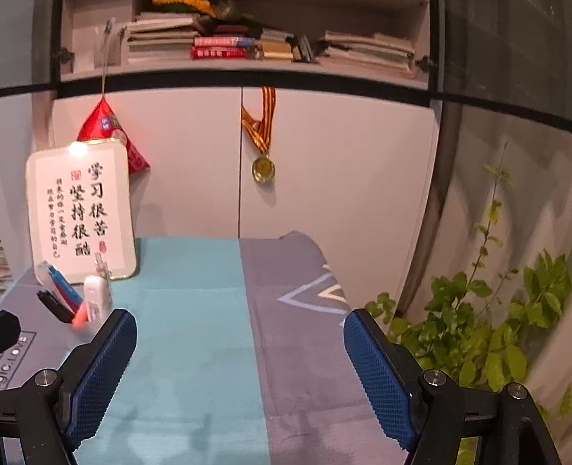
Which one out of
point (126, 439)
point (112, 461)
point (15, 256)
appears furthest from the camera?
point (15, 256)

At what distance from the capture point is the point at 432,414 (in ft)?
0.221

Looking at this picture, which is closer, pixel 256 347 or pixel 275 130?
pixel 256 347

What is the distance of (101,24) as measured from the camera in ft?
2.072

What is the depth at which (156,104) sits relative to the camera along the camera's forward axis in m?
0.680

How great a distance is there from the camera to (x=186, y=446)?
25.2 centimetres

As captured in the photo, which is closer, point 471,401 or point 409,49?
point 471,401

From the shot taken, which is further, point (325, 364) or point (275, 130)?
point (275, 130)

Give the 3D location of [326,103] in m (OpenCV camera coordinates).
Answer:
(0.105, -0.314, 0.734)

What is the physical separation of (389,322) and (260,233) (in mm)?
413

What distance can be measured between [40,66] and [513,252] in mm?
1241

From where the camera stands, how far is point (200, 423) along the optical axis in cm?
28.1

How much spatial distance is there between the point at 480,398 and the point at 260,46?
0.846m

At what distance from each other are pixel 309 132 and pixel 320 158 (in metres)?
0.073

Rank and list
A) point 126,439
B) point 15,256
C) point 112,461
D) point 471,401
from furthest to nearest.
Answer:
point 15,256 → point 126,439 → point 112,461 → point 471,401

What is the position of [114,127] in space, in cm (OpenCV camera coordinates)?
(-38.9, -24.5, 63.0)

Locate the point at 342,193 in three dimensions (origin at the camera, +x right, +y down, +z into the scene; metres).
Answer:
(0.151, -0.103, 0.838)

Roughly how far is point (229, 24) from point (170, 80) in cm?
28.1

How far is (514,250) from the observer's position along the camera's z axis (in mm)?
597

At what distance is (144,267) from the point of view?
20.88 inches

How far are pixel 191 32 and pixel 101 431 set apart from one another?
84.2 cm

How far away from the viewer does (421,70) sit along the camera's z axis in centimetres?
77.4

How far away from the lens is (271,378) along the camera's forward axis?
0.352 meters
